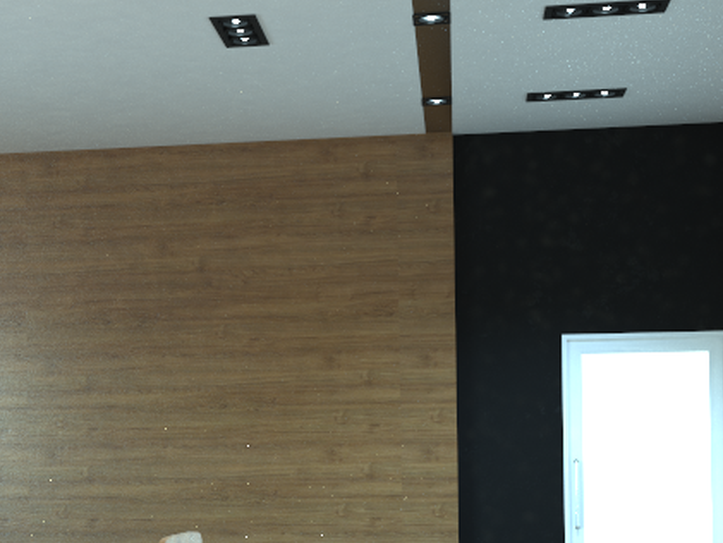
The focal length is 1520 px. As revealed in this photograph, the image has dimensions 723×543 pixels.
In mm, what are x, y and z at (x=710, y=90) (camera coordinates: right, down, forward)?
(2313, -1196, 10736)

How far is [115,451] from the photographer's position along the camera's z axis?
11754 mm

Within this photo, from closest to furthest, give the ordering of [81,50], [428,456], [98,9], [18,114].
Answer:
[98,9] < [81,50] < [18,114] < [428,456]

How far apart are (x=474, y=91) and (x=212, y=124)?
1.99 m

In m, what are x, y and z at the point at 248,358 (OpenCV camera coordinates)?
(-0.88, 0.67, 11.77)

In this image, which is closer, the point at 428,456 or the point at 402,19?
the point at 402,19

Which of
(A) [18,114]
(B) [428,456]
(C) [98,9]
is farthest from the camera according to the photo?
(B) [428,456]

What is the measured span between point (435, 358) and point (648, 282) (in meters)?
1.67

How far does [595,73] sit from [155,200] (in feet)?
12.0

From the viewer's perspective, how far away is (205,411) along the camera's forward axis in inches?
462

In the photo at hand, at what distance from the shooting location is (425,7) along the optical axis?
843cm

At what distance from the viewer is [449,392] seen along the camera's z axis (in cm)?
1165

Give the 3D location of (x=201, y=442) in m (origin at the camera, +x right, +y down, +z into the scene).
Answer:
(-1.23, 1.32, 11.72)

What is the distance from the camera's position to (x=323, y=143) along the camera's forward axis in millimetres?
11901

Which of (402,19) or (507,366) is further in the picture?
(507,366)

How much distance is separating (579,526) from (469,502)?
0.83 m

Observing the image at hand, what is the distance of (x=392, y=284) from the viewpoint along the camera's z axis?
11755 millimetres

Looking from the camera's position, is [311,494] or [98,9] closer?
[98,9]

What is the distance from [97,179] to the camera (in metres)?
12.0

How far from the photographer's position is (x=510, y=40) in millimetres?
9185

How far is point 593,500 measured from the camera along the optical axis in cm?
1162

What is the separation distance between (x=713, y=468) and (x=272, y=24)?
513cm

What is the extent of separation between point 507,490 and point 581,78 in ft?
10.6
